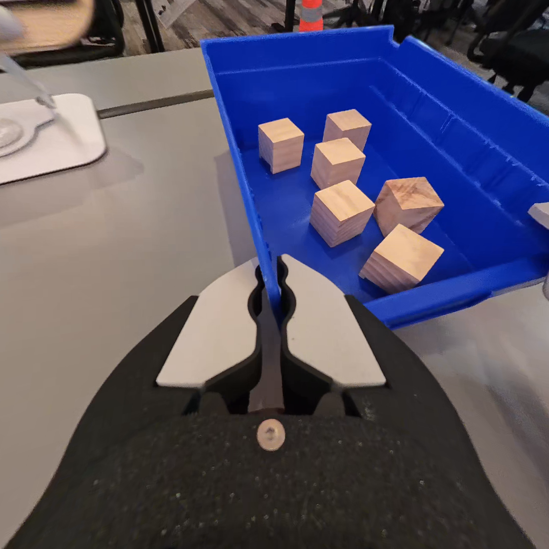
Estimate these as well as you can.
The blue bin at (297, 56) and the spot at (126, 157): distance? In centimeters, please. No need to be exact. Don't use digits.
Answer: twenty-three centimetres
distance from camera to the blue bin at (297, 56)? In centimeters, please. No need to be exact. Don't use digits.
Answer: twenty-five centimetres
What's the camera's distance to the grey table at (118, 267)? In centimeters, please. No need to be exact. Don't use digits.
Answer: twenty-two centimetres
What distance separates the spot at (248, 344) from the camera? In centimeters, please. No need to be exact. Don't use digits.
Answer: seven centimetres
Please tell me the depth of the spot at (458, 407) as seen from the camera. In centimeters, please. No need to be exact. Don't use digits.
Answer: eighteen centimetres
Give the depth of the spot at (123, 375) relative to the camera. In centimeters, please. No need to be exact. Don't use digits.
Answer: six centimetres
Is the spot at (126, 157) out past 50 centimetres from the camera? Reply YES or NO.
Answer: NO
